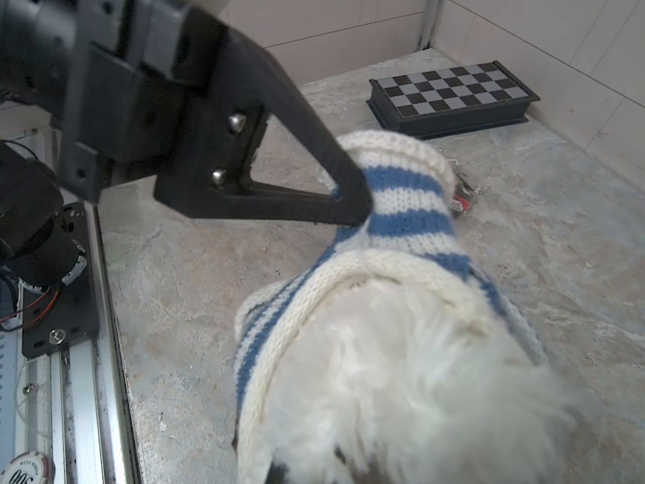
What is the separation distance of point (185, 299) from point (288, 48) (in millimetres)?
522

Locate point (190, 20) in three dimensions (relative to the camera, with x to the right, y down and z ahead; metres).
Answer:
(-0.037, -0.058, 0.093)

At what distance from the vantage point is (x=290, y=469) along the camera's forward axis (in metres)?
0.067

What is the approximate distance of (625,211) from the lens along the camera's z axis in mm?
486

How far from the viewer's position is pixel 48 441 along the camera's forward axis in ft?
0.915

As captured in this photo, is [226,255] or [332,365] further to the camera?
[226,255]

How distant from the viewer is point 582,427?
1.049 feet

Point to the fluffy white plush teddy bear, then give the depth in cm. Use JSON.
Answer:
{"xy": [397, 362], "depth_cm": 7.5}

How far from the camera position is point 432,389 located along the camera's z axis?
0.240ft

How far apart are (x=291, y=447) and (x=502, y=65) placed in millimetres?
733

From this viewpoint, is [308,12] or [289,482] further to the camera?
[308,12]

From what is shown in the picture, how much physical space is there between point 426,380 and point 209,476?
0.945ft

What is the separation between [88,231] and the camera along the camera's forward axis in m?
0.419

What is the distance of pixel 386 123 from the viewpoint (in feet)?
1.869

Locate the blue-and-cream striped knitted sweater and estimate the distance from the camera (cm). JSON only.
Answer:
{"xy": [405, 225], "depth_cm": 12.9}

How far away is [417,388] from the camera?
7.3 centimetres

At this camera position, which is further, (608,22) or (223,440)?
(608,22)

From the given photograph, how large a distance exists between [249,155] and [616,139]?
2.082 feet

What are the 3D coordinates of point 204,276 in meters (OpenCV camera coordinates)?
(-0.145, 0.041, 0.393)
